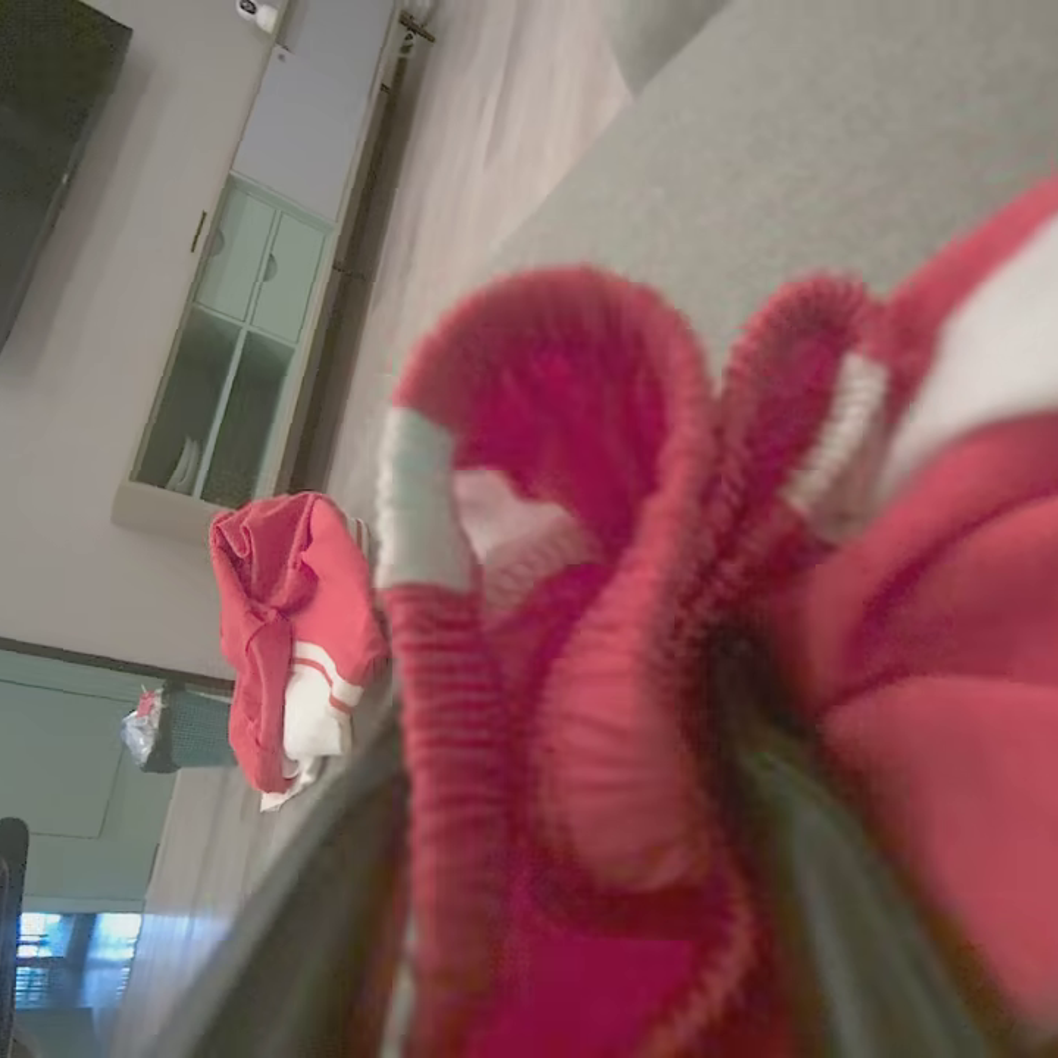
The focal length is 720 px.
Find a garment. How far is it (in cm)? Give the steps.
Position in the image: (303, 637)
Edge pixels: (288, 498), (316, 768)
Size in the image = √((316 − 288)² + (768 − 498)²) = 271 px
Physical size ≈ 14.9 cm
Distance = focal length × physical size ÷ size in the image = 720 × 14.9 ÷ 271 = 39.6 cm
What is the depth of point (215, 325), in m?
2.056
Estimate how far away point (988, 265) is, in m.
0.102
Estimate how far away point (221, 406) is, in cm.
211.1
